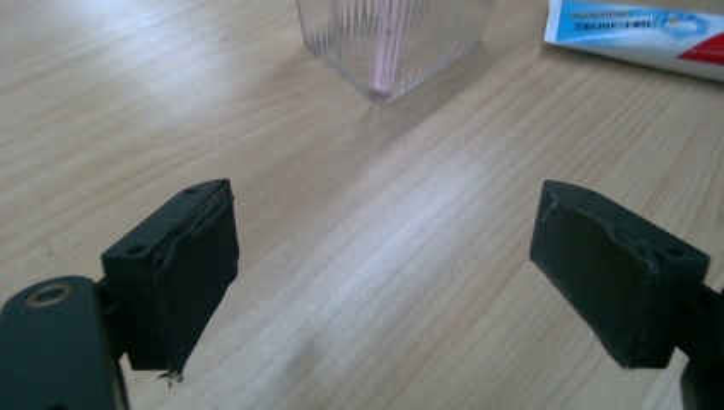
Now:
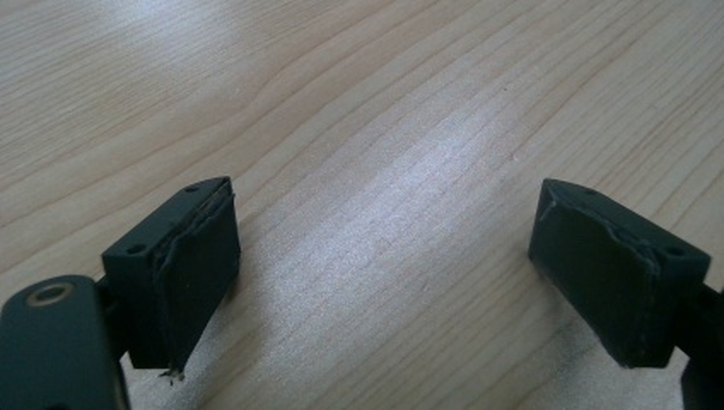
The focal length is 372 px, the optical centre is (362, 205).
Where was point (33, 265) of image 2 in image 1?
out of view
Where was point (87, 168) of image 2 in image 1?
hidden
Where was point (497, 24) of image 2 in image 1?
[471, 198]
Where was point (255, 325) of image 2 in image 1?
out of view
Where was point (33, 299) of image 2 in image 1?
on the gripper
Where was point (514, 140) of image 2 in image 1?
[486, 300]
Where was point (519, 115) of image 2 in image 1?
[489, 278]
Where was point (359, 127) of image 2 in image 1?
[374, 294]
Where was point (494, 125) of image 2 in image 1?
[471, 288]
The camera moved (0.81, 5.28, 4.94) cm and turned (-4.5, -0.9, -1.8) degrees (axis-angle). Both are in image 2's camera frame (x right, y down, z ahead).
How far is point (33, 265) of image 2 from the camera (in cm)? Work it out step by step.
In image 1: out of view, so can't triangulate
Estimated depth ≈ 10.0 cm
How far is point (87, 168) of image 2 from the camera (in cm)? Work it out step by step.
In image 1: hidden, so can't triangulate
Estimated depth ≈ 11.2 cm
